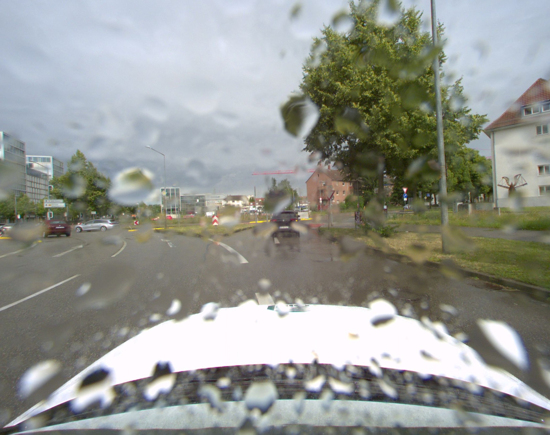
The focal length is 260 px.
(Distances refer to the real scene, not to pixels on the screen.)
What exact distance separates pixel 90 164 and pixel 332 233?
57.0 metres

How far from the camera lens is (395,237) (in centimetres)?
1147

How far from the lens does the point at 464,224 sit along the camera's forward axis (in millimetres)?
14812

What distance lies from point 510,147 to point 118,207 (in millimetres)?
84435

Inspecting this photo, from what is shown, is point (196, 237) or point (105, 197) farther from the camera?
point (105, 197)

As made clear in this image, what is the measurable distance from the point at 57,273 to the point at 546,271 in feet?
37.8

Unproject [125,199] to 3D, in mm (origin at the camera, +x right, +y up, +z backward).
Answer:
(-41357, 5080, -72936)

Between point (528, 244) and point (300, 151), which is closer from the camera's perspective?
point (528, 244)

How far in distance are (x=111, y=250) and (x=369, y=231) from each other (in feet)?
39.6

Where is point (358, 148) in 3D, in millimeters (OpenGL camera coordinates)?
(4166, 3357, -12472)

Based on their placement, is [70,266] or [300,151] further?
[300,151]

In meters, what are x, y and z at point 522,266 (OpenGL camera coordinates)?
(5.31, -1.03, -5.32)

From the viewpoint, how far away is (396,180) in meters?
21.5

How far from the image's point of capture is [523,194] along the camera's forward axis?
34210mm

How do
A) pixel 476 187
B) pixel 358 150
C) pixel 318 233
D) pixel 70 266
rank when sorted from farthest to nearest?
1. pixel 476 187
2. pixel 318 233
3. pixel 358 150
4. pixel 70 266

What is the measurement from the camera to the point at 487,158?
6837cm

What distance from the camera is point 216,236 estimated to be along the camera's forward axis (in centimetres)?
1682

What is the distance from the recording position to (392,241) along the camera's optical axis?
1017cm

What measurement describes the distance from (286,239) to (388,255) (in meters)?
6.89

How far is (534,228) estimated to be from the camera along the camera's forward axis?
1138cm

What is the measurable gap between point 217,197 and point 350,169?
1099 centimetres

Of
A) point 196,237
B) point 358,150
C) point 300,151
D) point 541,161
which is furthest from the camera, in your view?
point 541,161

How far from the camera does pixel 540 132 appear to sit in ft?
107
